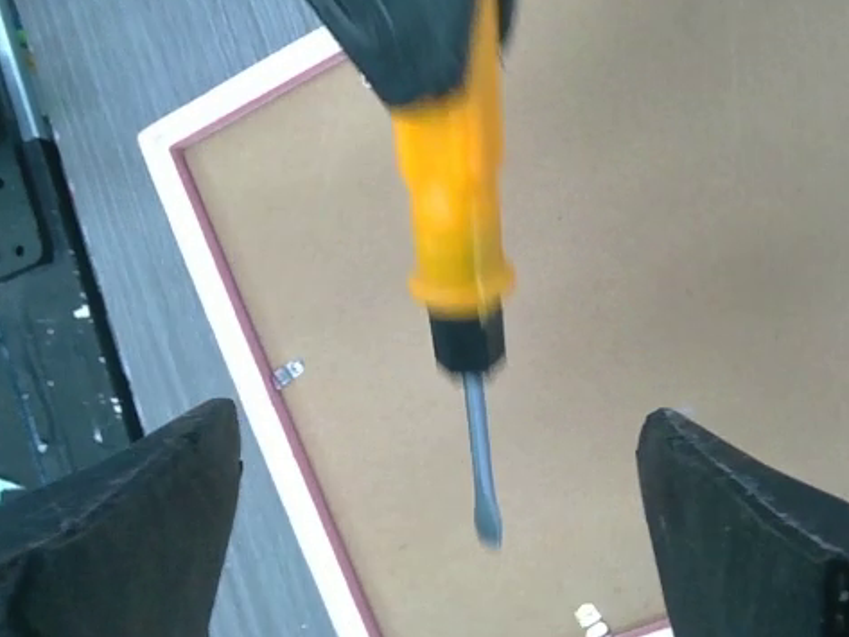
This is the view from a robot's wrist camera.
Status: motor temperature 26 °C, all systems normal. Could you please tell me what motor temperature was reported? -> The reported motor temperature is 26 °C.
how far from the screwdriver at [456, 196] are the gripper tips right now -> 4.7 cm.
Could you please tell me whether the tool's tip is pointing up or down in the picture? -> Pointing down
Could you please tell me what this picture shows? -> A yellow and black screwdriver is held above a flat brown panel set in a white-edged frame, with dark gripper fingers at the bottom corners.
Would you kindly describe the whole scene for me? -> A flat brown panel with a white and reddish border lies on a grey, streaky surface, with small metal clips along its edges. A screwdriver with a yellow and black handle hangs over it, slightly blurred. Two dark gripper fingers reach in from the lower corners, and some dark equipment is visible at the left.
